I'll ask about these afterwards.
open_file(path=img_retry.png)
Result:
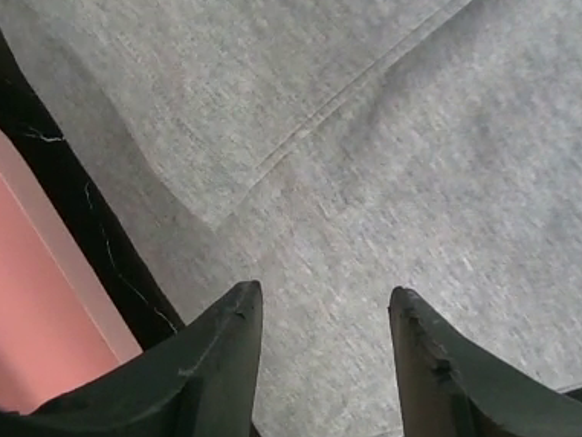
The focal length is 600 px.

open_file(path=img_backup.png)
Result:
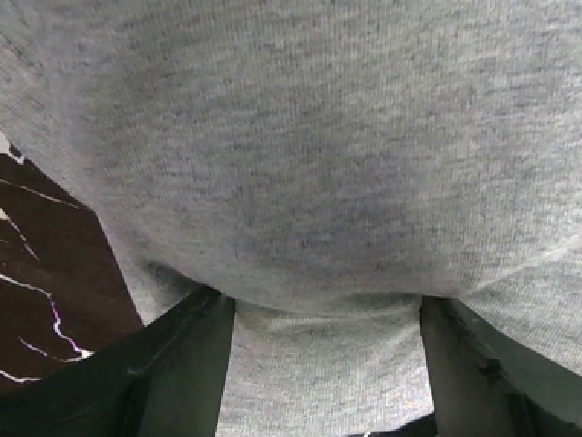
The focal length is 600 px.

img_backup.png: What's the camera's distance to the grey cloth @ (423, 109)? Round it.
The depth is 0.10 metres.
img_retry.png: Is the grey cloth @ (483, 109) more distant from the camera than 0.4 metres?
No.
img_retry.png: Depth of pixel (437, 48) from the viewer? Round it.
0.20 metres from the camera.
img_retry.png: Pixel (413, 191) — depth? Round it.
Approximately 0.22 metres.
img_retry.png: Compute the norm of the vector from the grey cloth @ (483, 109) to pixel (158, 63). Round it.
Roughly 0.12 metres in a straight line.
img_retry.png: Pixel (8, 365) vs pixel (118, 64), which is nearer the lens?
Pixel (118, 64) is nearer.
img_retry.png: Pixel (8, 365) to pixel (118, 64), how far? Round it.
Estimated: 0.14 metres.
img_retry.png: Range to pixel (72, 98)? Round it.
Close to 0.24 metres.
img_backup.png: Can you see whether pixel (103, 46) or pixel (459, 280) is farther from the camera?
The more distant is pixel (459, 280).
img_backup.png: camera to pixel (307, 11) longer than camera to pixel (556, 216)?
No.
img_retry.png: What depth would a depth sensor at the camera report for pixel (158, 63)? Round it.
Looks like 0.23 metres.
